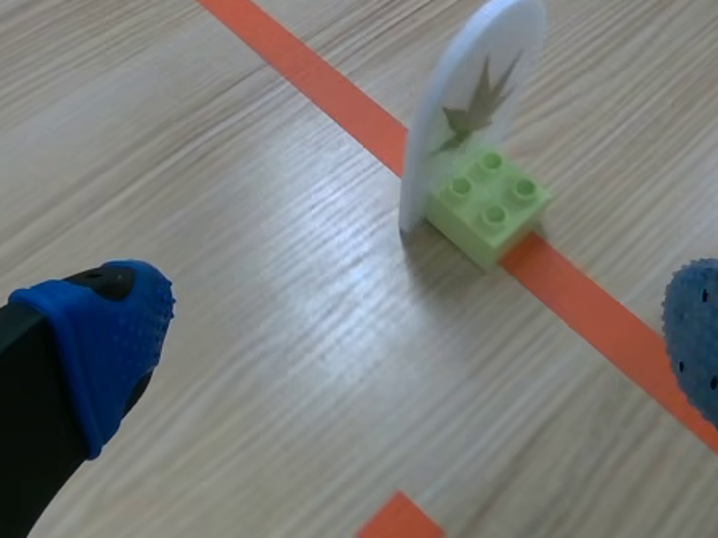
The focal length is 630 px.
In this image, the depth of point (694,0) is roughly 0.298 m.
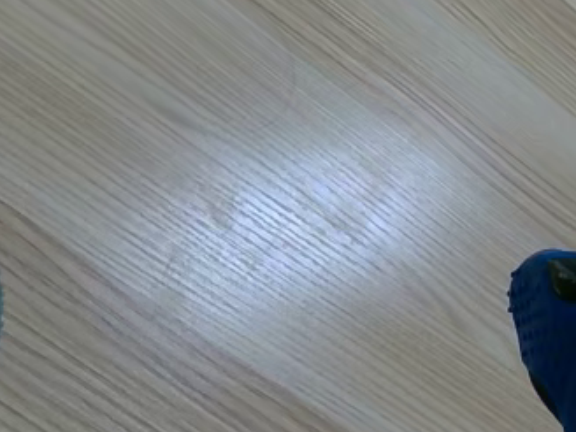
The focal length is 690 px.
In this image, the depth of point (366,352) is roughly 0.334 m.
